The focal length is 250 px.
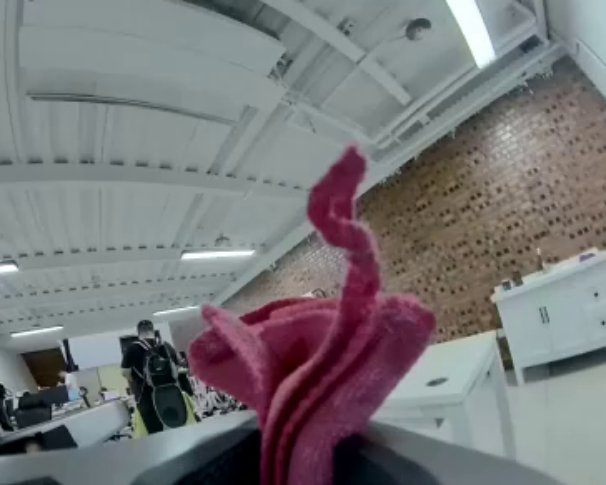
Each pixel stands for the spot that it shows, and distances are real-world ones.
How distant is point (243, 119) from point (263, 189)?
1037 millimetres

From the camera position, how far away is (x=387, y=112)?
257.4 cm

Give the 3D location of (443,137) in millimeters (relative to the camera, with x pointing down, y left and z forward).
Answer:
(-1169, -1507, 2520)

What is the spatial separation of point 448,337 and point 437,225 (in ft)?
3.938

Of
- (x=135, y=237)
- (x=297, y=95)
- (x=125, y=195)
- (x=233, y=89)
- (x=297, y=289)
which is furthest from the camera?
(x=297, y=289)

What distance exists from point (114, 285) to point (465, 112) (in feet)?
19.580

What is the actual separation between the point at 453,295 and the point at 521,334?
86.8 centimetres

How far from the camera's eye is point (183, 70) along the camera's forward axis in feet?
4.274

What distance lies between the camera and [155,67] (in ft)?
3.980

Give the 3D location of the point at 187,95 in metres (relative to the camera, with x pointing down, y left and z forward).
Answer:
(-1.022, 0.762, 1.543)

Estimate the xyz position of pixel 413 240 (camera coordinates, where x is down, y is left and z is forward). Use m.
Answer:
(-0.042, -1.248, 2.753)

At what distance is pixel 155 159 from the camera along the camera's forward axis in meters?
2.191

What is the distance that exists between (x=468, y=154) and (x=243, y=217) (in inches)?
116.50

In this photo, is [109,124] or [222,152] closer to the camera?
[109,124]

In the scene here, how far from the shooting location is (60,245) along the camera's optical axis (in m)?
2.538

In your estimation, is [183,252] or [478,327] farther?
[183,252]

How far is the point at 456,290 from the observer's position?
2.364 m

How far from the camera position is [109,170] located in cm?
195.9

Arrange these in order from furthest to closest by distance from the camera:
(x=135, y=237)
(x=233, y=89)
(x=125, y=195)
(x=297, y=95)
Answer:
(x=135, y=237), (x=125, y=195), (x=297, y=95), (x=233, y=89)

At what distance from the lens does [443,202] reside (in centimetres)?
251.9

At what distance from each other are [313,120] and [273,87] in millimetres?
776

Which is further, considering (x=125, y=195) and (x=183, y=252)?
(x=183, y=252)

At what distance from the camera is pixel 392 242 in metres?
2.952
